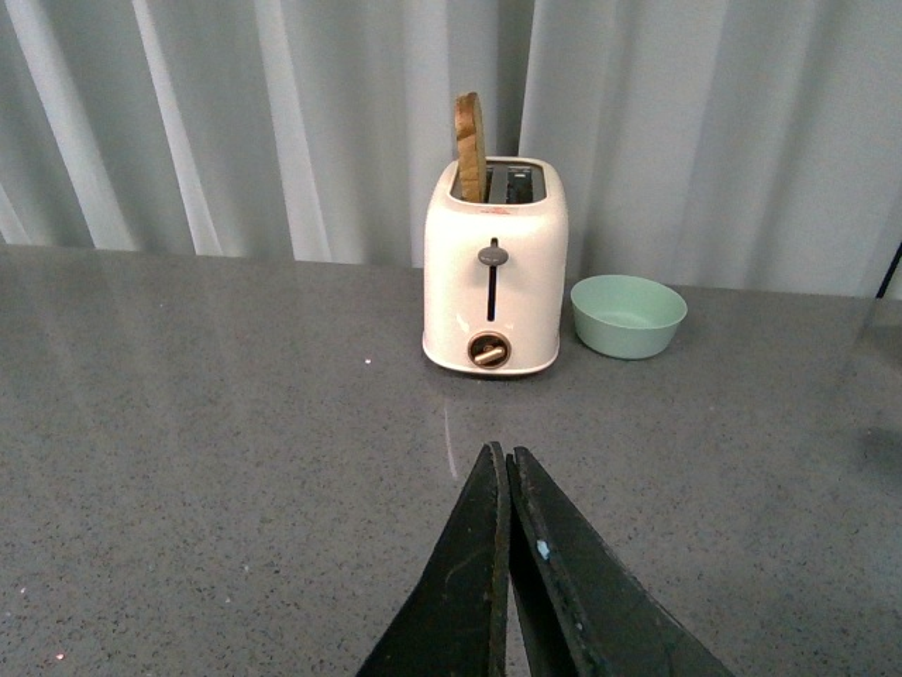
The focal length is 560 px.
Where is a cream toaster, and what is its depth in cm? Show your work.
Location: (496, 253)
Edge pixels: (424, 264), (563, 266)
Span in the image = sqrt((563 - 424)**2 + (266 - 264)**2) = 139 px
Real span ~ 12.1 cm
Distance from the camera = focal length * real span / span in the image = 560 * 12.1 / 139 = 48.7 cm
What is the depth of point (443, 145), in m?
0.66
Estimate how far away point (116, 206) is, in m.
0.78
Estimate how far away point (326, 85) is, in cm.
65.4
